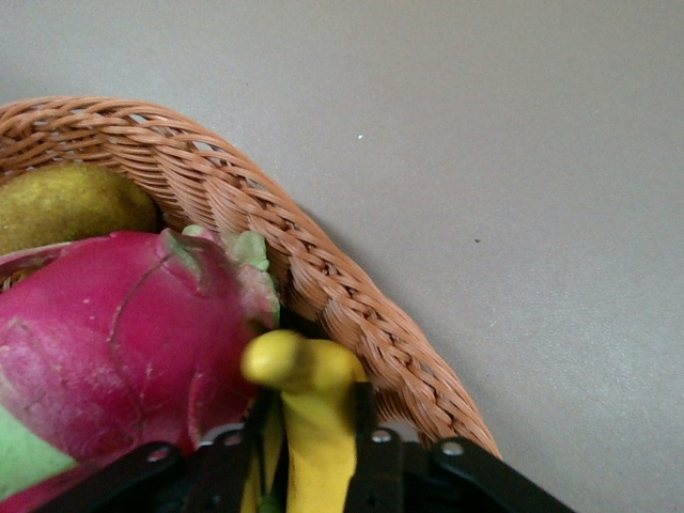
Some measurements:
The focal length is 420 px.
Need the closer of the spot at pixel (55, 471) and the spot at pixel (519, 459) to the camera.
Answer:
spot at pixel (55, 471)
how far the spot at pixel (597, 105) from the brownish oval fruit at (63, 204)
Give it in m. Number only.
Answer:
0.257
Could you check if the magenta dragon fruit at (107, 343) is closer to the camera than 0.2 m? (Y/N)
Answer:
Y
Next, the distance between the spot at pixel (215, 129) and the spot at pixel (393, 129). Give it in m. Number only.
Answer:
0.103
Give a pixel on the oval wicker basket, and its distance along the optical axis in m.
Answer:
(321, 278), 0.157 m
